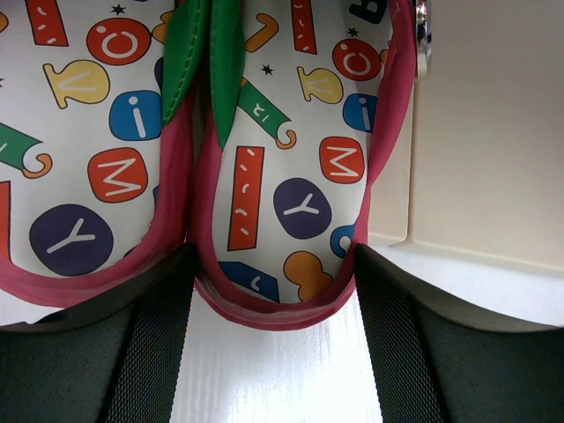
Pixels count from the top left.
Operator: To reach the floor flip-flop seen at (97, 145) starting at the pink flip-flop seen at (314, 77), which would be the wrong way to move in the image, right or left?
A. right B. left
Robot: A
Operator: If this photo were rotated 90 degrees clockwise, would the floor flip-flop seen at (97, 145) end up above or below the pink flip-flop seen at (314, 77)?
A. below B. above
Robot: B
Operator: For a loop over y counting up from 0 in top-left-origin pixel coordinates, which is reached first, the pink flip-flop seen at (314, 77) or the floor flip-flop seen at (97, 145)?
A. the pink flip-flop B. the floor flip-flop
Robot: A
